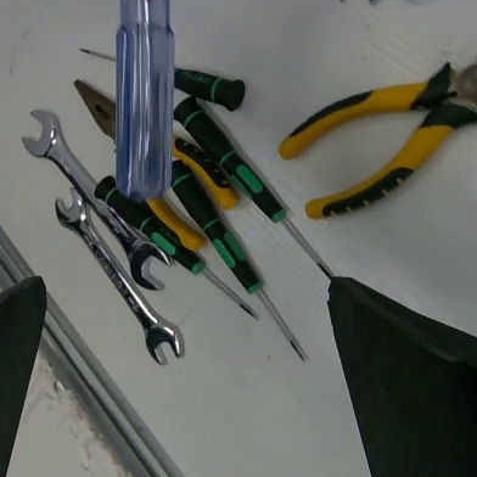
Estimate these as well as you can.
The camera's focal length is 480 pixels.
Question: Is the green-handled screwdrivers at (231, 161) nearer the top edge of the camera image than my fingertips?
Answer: yes

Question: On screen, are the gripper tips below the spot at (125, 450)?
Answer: no

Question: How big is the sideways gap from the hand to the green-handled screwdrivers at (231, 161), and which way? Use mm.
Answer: right: 28

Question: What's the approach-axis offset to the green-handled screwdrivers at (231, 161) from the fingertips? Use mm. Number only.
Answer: 136

